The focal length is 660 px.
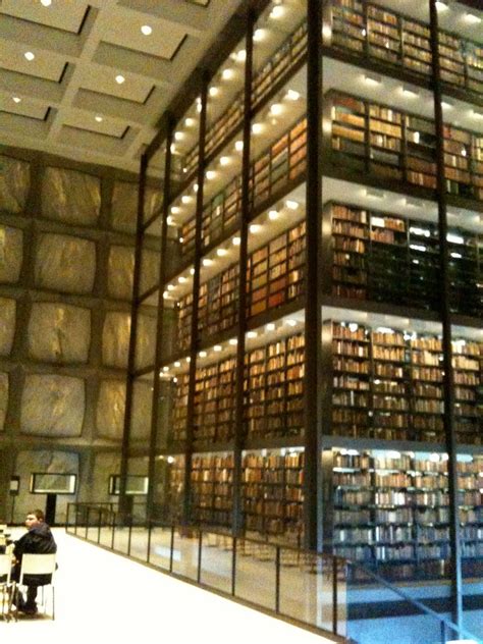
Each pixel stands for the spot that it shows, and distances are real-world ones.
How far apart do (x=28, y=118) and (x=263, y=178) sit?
813 cm

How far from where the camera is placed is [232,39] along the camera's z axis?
474 inches

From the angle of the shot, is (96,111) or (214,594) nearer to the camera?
(214,594)

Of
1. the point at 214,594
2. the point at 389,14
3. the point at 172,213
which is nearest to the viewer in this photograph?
the point at 214,594

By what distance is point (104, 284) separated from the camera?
56.3 ft

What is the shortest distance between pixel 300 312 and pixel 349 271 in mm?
908

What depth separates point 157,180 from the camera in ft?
57.5

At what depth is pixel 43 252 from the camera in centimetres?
1667

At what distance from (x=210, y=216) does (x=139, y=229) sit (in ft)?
15.0

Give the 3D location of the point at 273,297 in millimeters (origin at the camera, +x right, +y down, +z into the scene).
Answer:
(485, -377, 10023)

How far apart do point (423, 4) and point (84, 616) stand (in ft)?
31.0

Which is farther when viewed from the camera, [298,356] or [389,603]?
[298,356]

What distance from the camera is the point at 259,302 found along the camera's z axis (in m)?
10.5

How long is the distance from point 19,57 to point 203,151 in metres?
4.43

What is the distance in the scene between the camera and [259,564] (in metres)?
6.23

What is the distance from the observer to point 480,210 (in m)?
9.98

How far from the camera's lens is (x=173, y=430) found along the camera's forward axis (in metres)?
13.8

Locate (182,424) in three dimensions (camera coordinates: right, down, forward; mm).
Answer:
(-1206, 2108, 13648)

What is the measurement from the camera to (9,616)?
17.7ft

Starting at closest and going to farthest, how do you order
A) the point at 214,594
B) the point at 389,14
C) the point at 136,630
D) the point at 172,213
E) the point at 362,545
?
the point at 136,630
the point at 214,594
the point at 362,545
the point at 389,14
the point at 172,213

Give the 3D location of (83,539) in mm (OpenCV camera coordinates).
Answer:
(-2802, 3847, 11727)

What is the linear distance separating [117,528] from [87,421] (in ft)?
21.1

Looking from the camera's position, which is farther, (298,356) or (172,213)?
(172,213)
